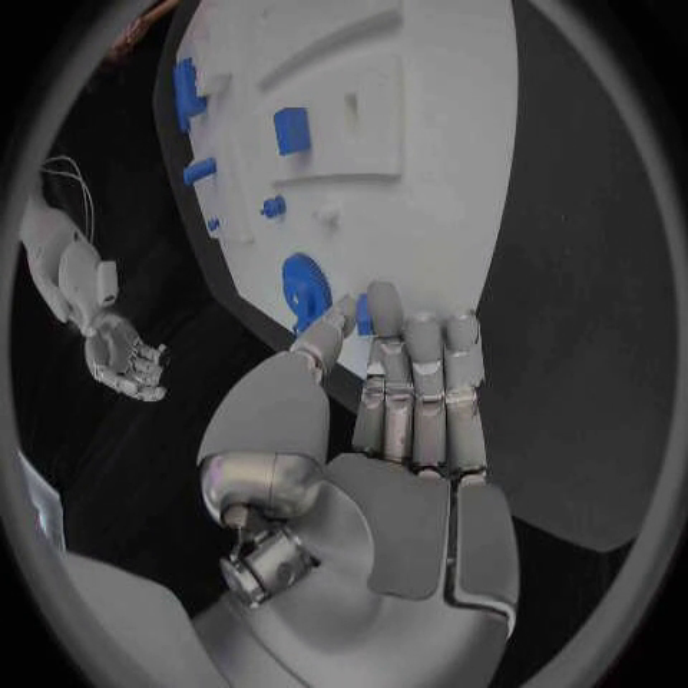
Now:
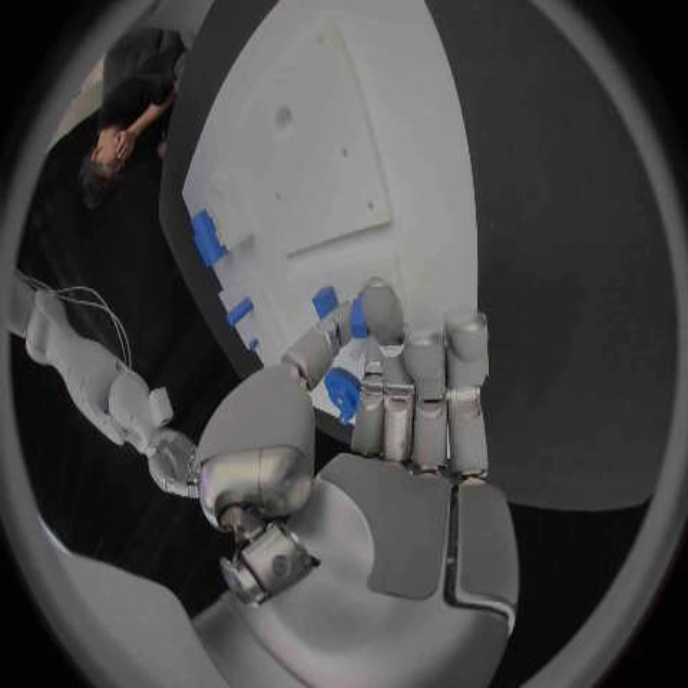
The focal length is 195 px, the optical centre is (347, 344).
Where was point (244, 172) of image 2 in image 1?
[239, 8]
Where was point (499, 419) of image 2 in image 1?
[500, 375]
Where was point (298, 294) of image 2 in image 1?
[266, 140]
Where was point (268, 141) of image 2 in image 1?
out of view
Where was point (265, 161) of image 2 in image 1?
out of view
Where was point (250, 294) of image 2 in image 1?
[216, 154]
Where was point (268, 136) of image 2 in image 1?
out of view
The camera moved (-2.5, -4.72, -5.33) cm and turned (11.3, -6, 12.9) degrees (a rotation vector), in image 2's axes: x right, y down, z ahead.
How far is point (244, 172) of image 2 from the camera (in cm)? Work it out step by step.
Same point in image 1: (239, 8)
Lens distortion: too large to triangulate
Depth ≈ 14.7 cm
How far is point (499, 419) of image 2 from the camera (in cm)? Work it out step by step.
Same point in image 1: (500, 375)
Lens distortion: too large to triangulate
Depth ≈ 15.2 cm
